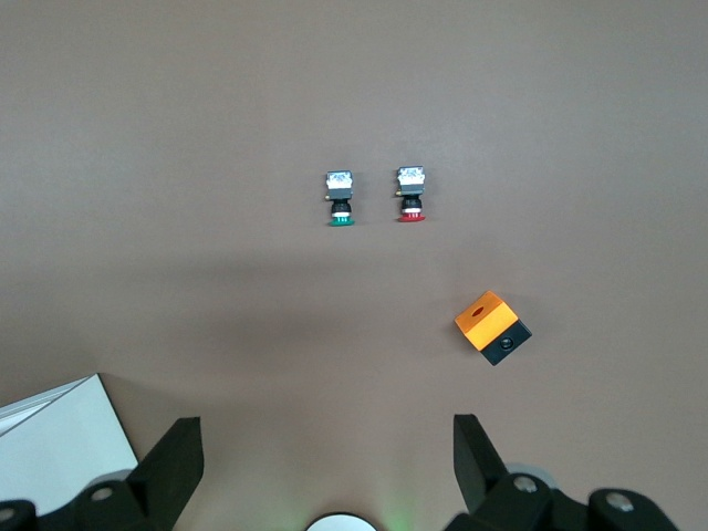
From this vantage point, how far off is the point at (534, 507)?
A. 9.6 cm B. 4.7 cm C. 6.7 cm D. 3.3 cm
A. 9.6 cm

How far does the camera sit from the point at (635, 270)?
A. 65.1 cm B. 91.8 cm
A. 65.1 cm

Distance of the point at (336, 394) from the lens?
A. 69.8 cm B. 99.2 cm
A. 69.8 cm

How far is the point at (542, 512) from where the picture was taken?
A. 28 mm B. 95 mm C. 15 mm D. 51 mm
B. 95 mm

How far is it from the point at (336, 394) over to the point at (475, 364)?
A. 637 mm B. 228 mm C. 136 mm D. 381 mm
B. 228 mm

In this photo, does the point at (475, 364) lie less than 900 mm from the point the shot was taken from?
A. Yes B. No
A. Yes

